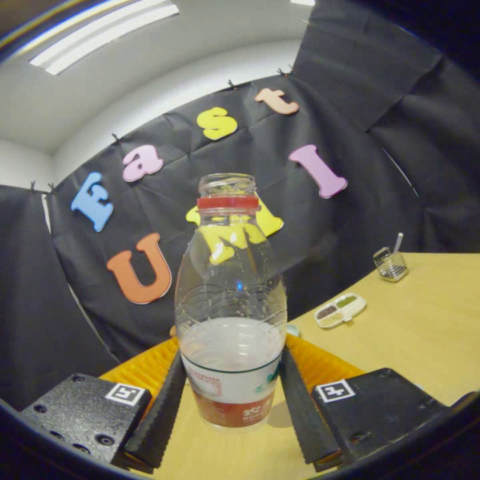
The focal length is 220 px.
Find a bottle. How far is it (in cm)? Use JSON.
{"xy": [231, 294], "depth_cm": 9.8}
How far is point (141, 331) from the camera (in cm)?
86.7
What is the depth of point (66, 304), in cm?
80.2
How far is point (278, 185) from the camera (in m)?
0.892
